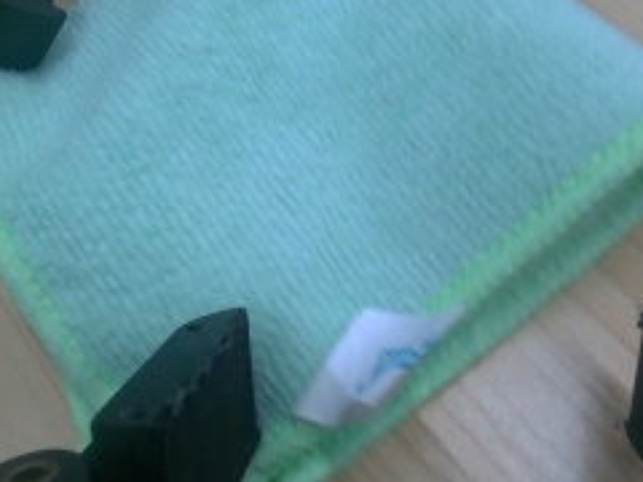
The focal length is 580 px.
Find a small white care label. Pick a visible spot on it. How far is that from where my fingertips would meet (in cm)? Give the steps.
Where the fingertips would meet: pixel (439, 346), depth ≈ 11.2 cm
Small white care label: pixel (387, 341), depth ≈ 10.3 cm
Ahead = object depth − fingertip depth = 10.3 − 11.2 = -0.9 cm
Right of the fingertips ≈ -1.0 cm
Down from the fingertips ≈ -0.1 cm
Straight-line distance = √(ahead² + right² + down²) = √((-0.9)² + (-1.0)² + (-0.1)²) = 1.3 cm
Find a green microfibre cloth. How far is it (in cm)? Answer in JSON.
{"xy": [309, 159], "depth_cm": 11.8}
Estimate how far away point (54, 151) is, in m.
0.12
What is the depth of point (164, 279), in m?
0.10
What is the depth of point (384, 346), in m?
0.10
